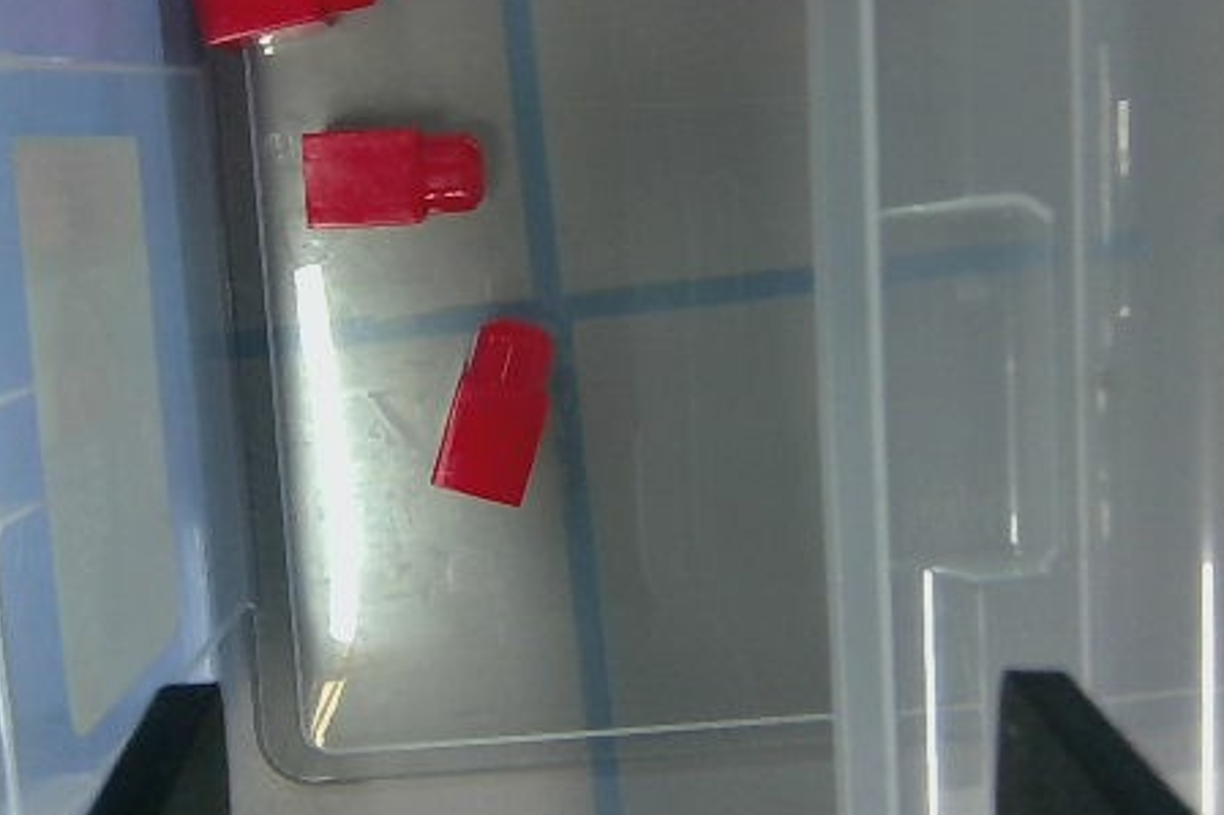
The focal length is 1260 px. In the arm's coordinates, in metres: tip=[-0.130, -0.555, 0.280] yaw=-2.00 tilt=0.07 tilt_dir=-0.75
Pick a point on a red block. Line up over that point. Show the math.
Red block: at (494, 423)
Spot straight below the gripper: (535, 387)
Offset right in the image ≈ -0.014 m
Offset up in the image ≈ -0.011 m
Image right, in the arm's axes = (cos(yaw), sin(yaw)) = (cos(-2.00), sin(-2.00)) = (-0.416, -0.909)
Image up, in the arm's axes = (-sin(yaw), cos(yaw)) = (0.909, -0.416)
Move = offset right × image right + offset up × image up = -0.014 × (-0.416, -0.909) + (-0.011) × (0.909, -0.416) = (-0.004, 0.017) m
Target = tip + move = (-0.130, -0.555) + (-0.004, 0.017) = (-0.134, -0.538) m
Distance to move = √((-0.004)² + 0.017²) = 0.017 m
Lined up before the move (within 0.02 m)? 0.017 < 0.02, so yes
